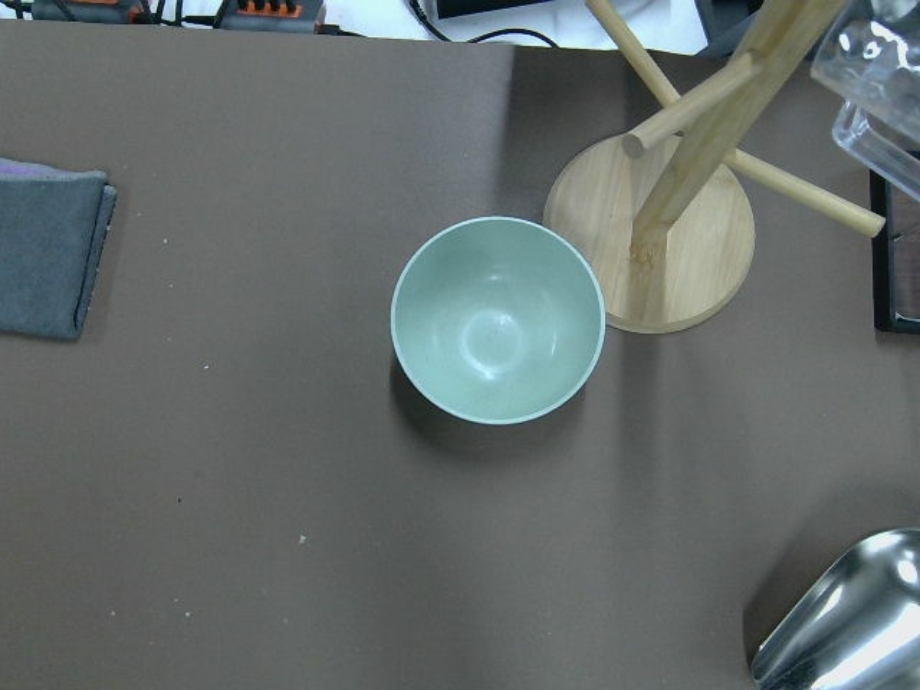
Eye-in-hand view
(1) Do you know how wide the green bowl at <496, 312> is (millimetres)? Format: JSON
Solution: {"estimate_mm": 133}
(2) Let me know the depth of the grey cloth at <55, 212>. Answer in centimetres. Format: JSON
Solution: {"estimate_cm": 48.6}
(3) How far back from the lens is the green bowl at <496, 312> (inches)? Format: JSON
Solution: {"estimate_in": 18.0}
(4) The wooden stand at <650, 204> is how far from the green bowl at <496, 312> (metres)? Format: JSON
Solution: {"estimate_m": 0.122}
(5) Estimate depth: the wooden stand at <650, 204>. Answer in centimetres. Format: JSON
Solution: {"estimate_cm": 42.0}
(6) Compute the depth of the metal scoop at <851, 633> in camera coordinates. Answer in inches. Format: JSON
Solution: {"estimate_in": 15.9}
